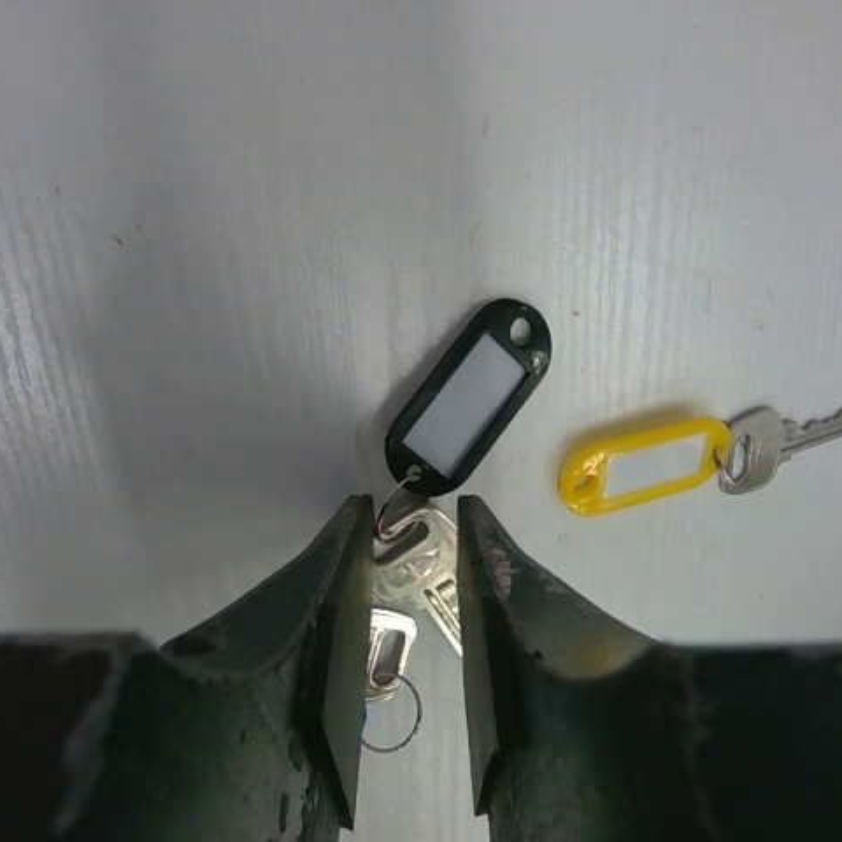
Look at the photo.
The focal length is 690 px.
Tip to tip, the black-framed tag measures about 47 millimetres.
The distance separating the black-framed tag at (495, 363) and the yellow-tagged key at (609, 474) is roughly 45 millimetres.
